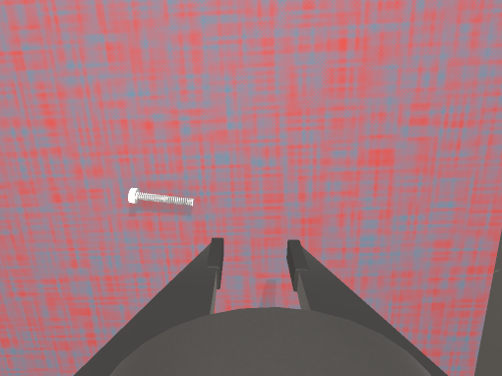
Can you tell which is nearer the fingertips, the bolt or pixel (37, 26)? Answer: the bolt
